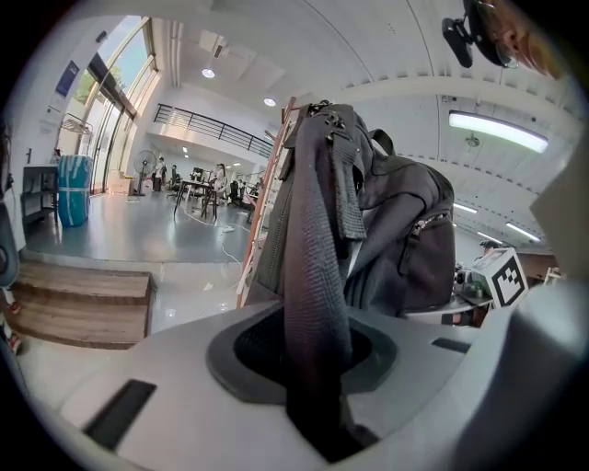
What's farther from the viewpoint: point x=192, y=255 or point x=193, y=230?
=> I'd go with point x=193, y=230.
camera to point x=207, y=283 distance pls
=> It's about 133 cm away.
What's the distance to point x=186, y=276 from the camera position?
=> Around 118 cm.
